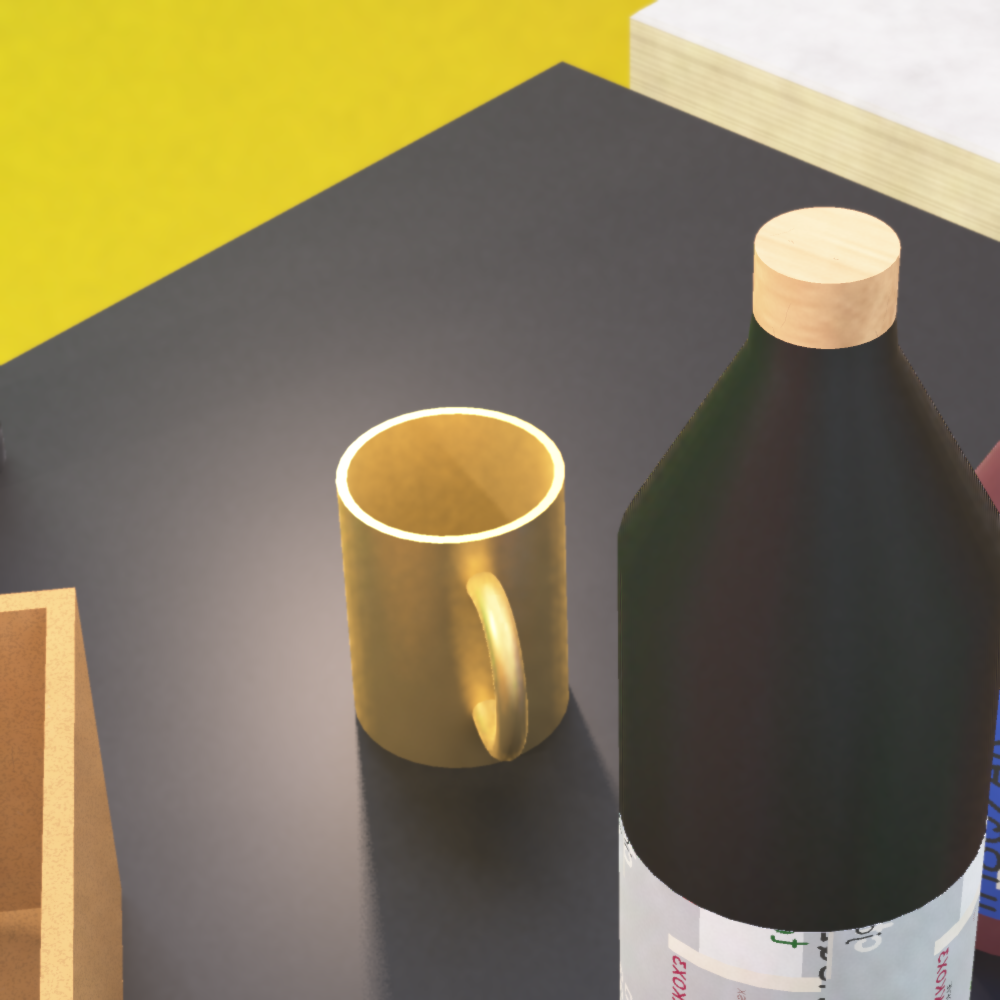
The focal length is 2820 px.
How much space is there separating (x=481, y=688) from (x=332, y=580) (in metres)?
0.12

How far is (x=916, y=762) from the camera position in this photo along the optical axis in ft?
2.03

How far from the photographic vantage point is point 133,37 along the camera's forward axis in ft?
9.67

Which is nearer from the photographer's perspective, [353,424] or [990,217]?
[353,424]

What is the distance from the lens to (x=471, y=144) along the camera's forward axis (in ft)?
4.09

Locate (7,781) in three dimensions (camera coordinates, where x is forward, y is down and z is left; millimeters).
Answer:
(838, 84, 146)

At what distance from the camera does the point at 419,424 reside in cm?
92.0

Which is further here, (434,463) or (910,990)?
(434,463)

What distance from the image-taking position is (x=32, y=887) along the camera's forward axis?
86.5 centimetres

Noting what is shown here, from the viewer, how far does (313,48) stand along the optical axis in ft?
9.56

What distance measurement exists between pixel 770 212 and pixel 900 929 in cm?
58.8

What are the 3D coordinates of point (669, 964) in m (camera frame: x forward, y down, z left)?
(0.669, 0.110, -0.040)

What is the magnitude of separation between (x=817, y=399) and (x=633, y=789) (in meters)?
0.12

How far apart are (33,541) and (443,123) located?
5.908 feet

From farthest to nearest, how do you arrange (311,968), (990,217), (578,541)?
(990,217), (578,541), (311,968)

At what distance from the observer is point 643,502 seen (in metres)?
0.63

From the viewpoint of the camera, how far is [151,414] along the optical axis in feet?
3.57

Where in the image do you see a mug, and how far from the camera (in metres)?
[456,588], 0.875 metres
